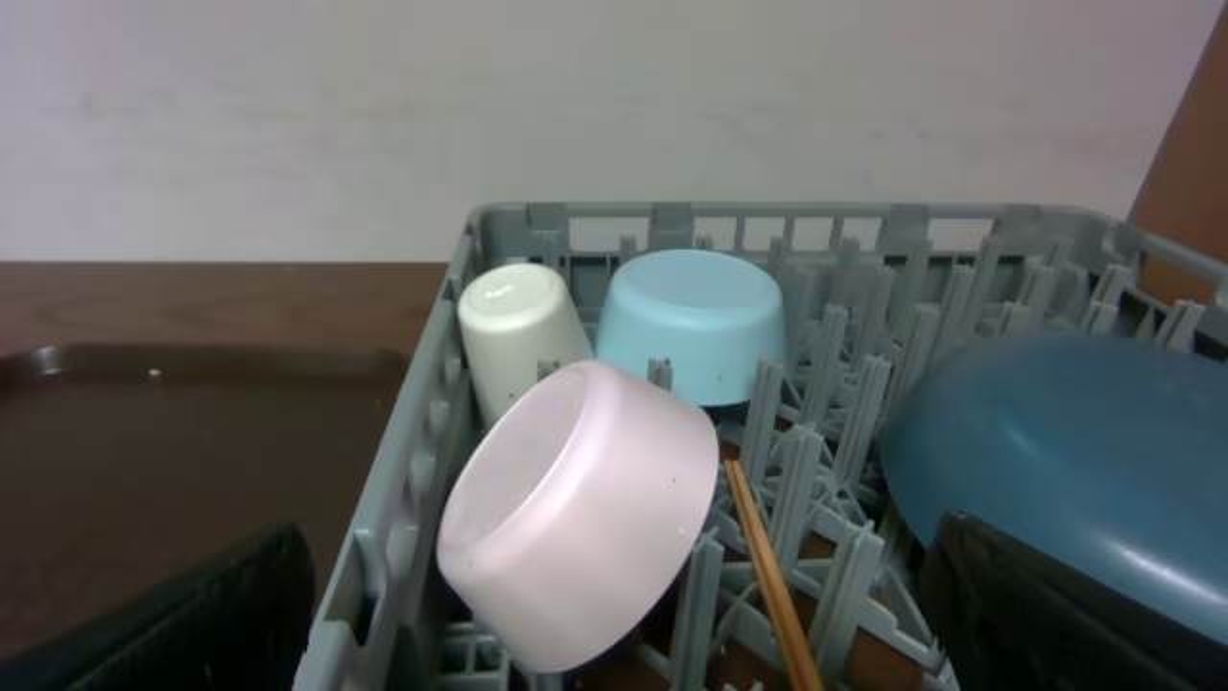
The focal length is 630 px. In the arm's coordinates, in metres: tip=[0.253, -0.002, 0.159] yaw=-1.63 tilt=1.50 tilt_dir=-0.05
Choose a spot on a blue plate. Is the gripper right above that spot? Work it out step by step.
Blue plate: at (1056, 434)
Spot straight below the gripper: below the picture
Gap right in the picture ~ 0.160 m
Gap up in the picture ~ 0.114 m
Picture right, in the arm's axes = (cos(yaw), sin(yaw)) = (cos(-1.63), sin(-1.63)) = (-0.059, -0.998)
Picture up, in the arm's axes = (-sin(yaw), cos(yaw)) = (0.998, -0.059)
Move = gap right * picture right + gap up * picture up = 0.160 * (-0.059, -0.998) + 0.114 * (0.998, -0.059) = (0.104, -0.166) m
Target = tip + move = (0.253, -0.002) + (0.104, -0.166) = (0.357, -0.168) m
Length of the move = sqrt(0.104**2 + (-0.166)**2) = 0.196 m
Lined up (within 0.02 m)? 0.196 >= 0.02, so no
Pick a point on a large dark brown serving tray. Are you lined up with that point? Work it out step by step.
Large dark brown serving tray: at (177, 444)
Spot straight below the gripper: below the picture
Gap right in the picture ~ -0.261 m
Gap up in the picture ~ 0.226 m
Picture right, in the arm's axes = (cos(yaw), sin(yaw)) = (cos(-1.63), sin(-1.63)) = (-0.059, -0.998)
Picture up, in the arm's axes = (-sin(yaw), cos(yaw)) = (0.998, -0.059)
Move = gap right * picture right + gap up * picture up = -0.261 * (-0.059, -0.998) + 0.226 * (0.998, -0.059) = (0.241, 0.247) m
Target = tip + move = (0.253, -0.002) + (0.241, 0.247) = (0.494, 0.245) m
Length of the move = sqrt(0.241**2 + 0.247**2) = 0.345 m
Lined up (within 0.02 m)? 0.345 >= 0.02, so no
